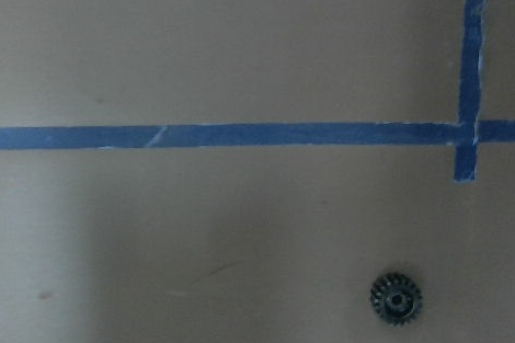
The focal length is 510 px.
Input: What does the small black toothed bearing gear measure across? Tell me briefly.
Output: Probably around 2.5 cm.
